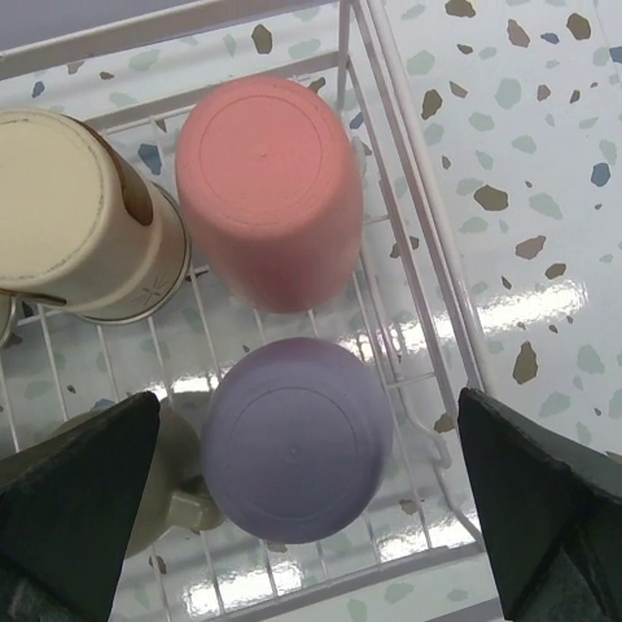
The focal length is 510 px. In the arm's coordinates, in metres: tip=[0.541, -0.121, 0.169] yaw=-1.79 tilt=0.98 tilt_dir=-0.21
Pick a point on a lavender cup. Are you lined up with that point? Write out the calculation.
Lavender cup: at (293, 438)
Where the gripper would land if lowered straight down: (309, 398)
Offset right in the image ≈ -0.005 m
Offset up in the image ≈ -0.011 m
Image right, in the arm's axes = (cos(yaw), sin(yaw)) = (cos(-1.79), sin(-1.79)) = (-0.217, -0.976)
Image up, in the arm's axes = (-sin(yaw), cos(yaw)) = (0.976, -0.217)
Move = offset right · image right + offset up · image up = -0.005 · (-0.217, -0.976) + (-0.011) · (0.976, -0.217) = (-0.010, 0.007) m
Goal = tip + move = (0.541, -0.121) + (-0.010, 0.007) = (0.531, -0.114) m
Length of the move = √((-0.010)² + 0.007²) = 0.012 m
Lined up (within 0.02 m)? 0.012 < 0.02, so yes
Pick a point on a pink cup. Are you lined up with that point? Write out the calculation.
Pink cup: at (270, 188)
Where the gripper would land if lowered straight down: (309, 398)
Offset right in the image ≈ -0.012 m
Offset up in the image ≈ 0.062 m
Image right, in the arm's axes = (cos(yaw), sin(yaw)) = (cos(-1.79), sin(-1.79)) = (-0.217, -0.976)
Image up, in the arm's axes = (-sin(yaw), cos(yaw)) = (0.976, -0.217)
Move = offset right · image right + offset up · image up = -0.012 · (-0.217, -0.976) + 0.062 · (0.976, -0.217) = (0.063, -0.002) m
Goal = tip + move = (0.541, -0.121) + (0.063, -0.002) = (0.604, -0.123) m
Length of the move = √(0.063² + (-0.002)²) = 0.063 m
Lined up (within 0.02 m)? 0.063 ≥ 0.02, so no
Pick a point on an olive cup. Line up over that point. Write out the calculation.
Olive cup: at (167, 485)
Where the gripper would land if lowered straight down: (309, 398)
Offset right in the image ≈ -0.060 m
Offset up in the image ≈ -0.036 m
Image right, in the arm's axes = (cos(yaw), sin(yaw)) = (cos(-1.79), sin(-1.79)) = (-0.217, -0.976)
Image up, in the arm's axes = (-sin(yaw), cos(yaw)) = (0.976, -0.217)
Move = offset right · image right + offset up · image up = -0.060 · (-0.217, -0.976) + (-0.036) · (0.976, -0.217) = (-0.022, 0.066) m
Goal = tip + move = (0.541, -0.121) + (-0.022, 0.066) = (0.519, -0.055) m
Length of the move = √((-0.022)² + 0.066²) = 0.070 m
Already lined up (within 0.02 m)? 0.070 ≥ 0.02, so no
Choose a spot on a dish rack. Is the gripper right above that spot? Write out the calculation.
Dish rack: at (434, 331)
Where the gripper would land if lowered straight down: (309, 398)
Offset right in the image ≈ 0.065 m
Offset up in the image ≈ 0.036 m
Image right, in the arm's axes = (cos(yaw), sin(yaw)) = (cos(-1.79), sin(-1.79)) = (-0.217, -0.976)
Image up, in the arm's axes = (-sin(yaw), cos(yaw)) = (0.976, -0.217)
Move = offset right · image right + offset up · image up = 0.065 · (-0.217, -0.976) + 0.036 · (0.976, -0.217) = (0.021, -0.071) m
Goal = tip + move = (0.541, -0.121) + (0.021, -0.071) = (0.562, -0.192) m
Length of the move = √(0.021² + (-0.071)²) = 0.074 m
Lined up (within 0.02 m)? 0.074 ≥ 0.02, so no
